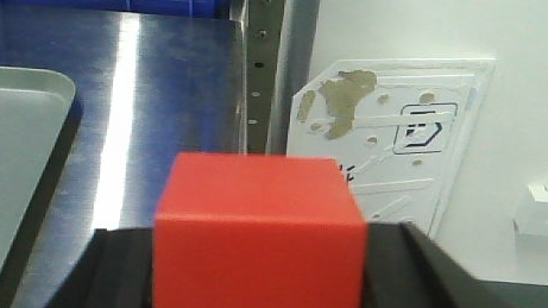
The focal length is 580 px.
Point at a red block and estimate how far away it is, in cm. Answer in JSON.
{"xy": [260, 233], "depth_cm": 9.0}
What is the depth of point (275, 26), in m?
0.760
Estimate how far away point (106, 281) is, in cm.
9.3
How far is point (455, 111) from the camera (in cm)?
94.4
